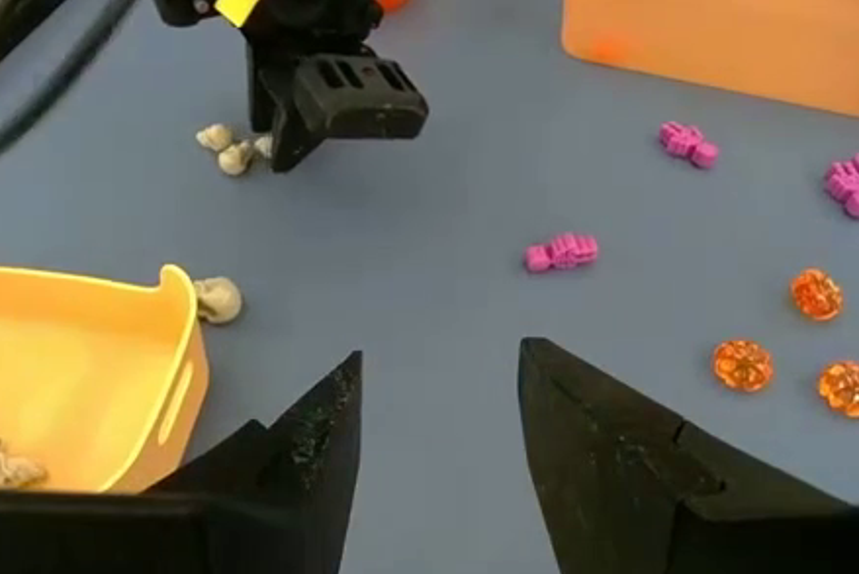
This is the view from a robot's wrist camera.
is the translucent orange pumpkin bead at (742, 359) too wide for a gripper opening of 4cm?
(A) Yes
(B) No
(B) No
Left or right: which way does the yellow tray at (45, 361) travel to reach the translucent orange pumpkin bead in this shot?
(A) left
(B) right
(B) right
